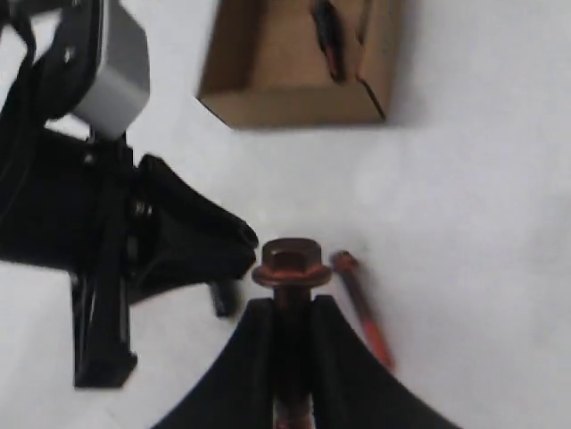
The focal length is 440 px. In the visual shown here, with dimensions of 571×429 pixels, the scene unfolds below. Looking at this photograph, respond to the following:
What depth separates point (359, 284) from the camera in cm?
34.1

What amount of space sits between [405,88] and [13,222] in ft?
1.13

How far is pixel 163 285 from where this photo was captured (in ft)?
0.82

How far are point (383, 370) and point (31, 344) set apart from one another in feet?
1.71

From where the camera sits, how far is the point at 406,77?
1.400ft

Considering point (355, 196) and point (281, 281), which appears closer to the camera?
point (281, 281)

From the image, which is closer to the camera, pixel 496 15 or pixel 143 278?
pixel 143 278

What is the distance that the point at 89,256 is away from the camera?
0.709ft

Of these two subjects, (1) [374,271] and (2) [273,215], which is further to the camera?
(2) [273,215]

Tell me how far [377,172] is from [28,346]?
1.380 ft

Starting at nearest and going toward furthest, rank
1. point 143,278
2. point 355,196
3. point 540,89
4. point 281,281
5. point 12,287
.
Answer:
point 281,281
point 143,278
point 540,89
point 355,196
point 12,287

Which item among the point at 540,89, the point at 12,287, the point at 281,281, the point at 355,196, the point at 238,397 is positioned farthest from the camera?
the point at 12,287

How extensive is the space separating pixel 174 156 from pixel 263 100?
6.77 inches

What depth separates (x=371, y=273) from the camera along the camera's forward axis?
35.9cm

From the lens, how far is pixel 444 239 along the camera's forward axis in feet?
1.09

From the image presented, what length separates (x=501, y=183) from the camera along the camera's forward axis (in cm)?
32.4

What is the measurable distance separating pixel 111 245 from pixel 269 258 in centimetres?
13.5

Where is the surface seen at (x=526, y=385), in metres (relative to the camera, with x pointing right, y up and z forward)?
(0.139, -0.112, 0.260)

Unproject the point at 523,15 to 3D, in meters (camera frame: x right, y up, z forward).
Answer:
(0.198, 0.153, 0.375)

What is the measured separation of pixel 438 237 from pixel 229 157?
0.876ft

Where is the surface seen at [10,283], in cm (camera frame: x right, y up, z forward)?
(-34.0, -10.6, 53.4)

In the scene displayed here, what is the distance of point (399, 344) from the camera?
32.0 centimetres

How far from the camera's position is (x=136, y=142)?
21.90 inches
